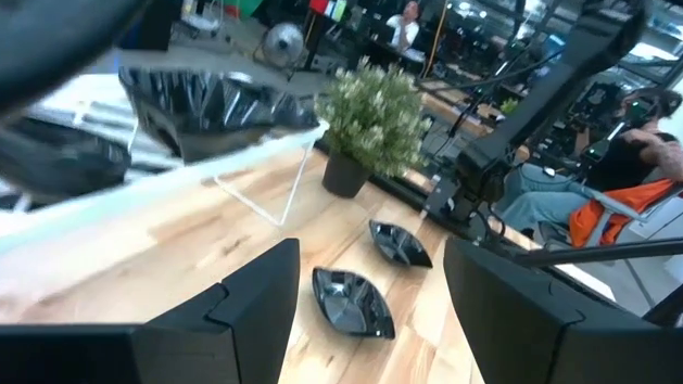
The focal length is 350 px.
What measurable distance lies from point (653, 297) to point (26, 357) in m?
3.521

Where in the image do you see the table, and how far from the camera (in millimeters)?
(237, 248), 411 millimeters

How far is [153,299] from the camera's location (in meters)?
0.319

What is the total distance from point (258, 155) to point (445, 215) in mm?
446

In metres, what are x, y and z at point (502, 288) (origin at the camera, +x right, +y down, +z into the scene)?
(0.034, 0.021, 0.075)

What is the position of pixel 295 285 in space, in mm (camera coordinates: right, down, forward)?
(-13, 27, 101)

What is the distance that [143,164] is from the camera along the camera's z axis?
0.787 feet

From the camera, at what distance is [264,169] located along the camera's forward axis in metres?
0.584

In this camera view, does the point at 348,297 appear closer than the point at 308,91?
Yes

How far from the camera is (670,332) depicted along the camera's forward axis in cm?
4.1

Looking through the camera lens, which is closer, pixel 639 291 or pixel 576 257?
pixel 576 257

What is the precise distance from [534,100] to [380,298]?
0.417 m

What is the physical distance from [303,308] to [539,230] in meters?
2.129

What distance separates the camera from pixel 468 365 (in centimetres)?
39.8

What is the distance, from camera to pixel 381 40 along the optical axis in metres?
3.763

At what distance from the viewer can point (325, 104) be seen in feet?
1.742

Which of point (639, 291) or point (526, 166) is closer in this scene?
point (526, 166)

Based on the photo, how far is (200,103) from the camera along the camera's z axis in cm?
30.6
